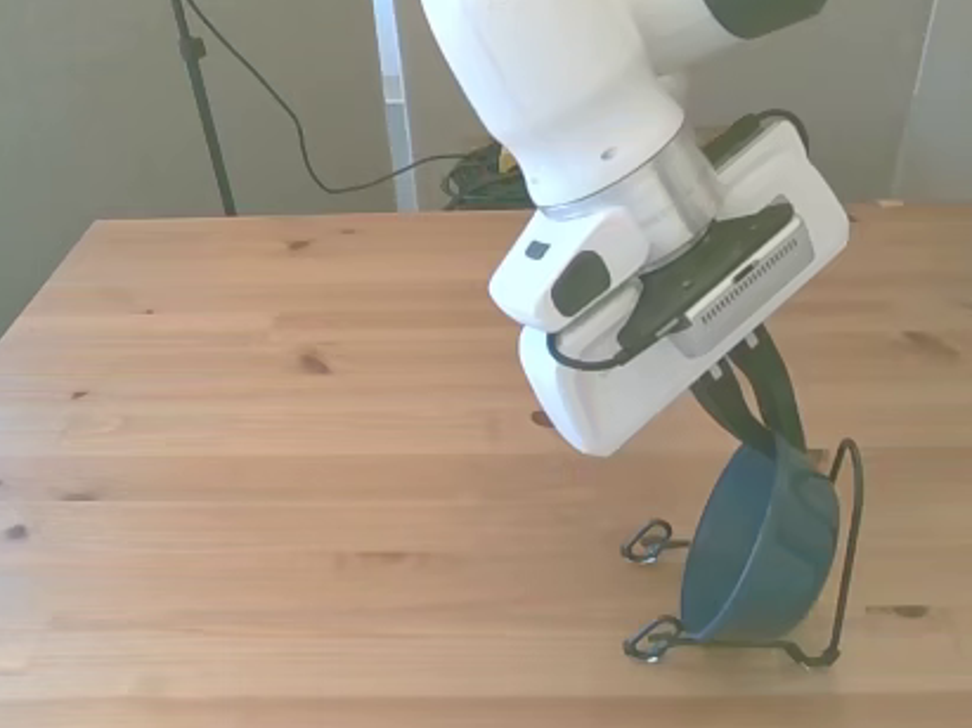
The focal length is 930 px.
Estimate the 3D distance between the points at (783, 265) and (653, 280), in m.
0.083
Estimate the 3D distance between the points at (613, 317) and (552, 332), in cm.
4.1
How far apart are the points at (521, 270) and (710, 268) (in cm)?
10.2
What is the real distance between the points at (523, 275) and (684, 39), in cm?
14.5
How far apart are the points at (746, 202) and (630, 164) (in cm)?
8.9
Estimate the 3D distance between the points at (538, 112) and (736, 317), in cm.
16.3
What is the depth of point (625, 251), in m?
0.443
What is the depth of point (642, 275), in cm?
46.9
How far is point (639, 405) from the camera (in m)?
0.482
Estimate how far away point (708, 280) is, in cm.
48.6
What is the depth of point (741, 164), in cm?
49.3
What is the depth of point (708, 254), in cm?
48.7
